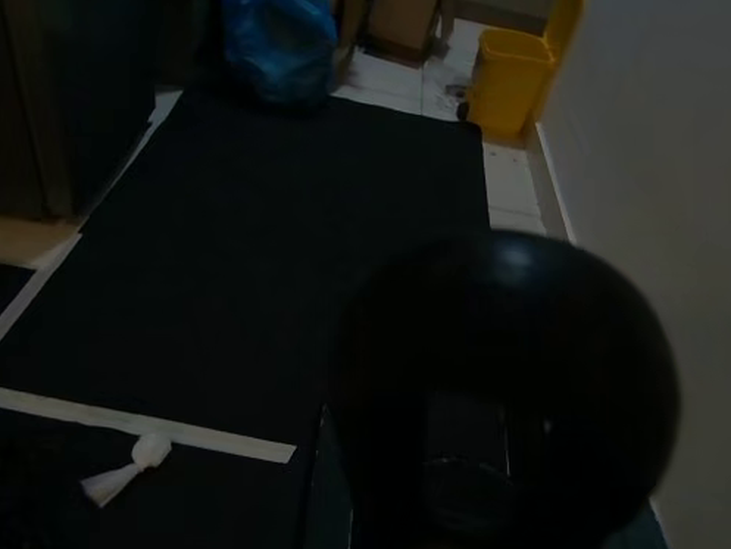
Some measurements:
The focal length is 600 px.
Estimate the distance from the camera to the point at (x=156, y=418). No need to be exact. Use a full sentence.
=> Looking through the camera, the point at (x=156, y=418) is about 965 mm away.
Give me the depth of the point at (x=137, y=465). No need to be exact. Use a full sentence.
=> The camera depth at the point at (x=137, y=465) is 898 mm.
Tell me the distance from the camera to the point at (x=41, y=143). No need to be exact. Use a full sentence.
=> The distance between the lens and the point at (x=41, y=143) is 1119 mm.
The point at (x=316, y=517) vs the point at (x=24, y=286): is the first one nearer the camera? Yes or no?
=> Yes
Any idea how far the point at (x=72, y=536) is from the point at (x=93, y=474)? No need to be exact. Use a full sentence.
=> A straight line from the point at (x=72, y=536) to the point at (x=93, y=474) would be 90 mm long.
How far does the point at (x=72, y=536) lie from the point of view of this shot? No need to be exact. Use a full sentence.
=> The point at (x=72, y=536) appears at a camera distance of 820 mm.
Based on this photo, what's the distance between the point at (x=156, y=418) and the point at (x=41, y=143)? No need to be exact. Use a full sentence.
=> Going straight from the point at (x=156, y=418) to the point at (x=41, y=143) covers 567 mm.
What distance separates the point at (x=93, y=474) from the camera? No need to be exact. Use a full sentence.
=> The depth of the point at (x=93, y=474) is 884 mm.
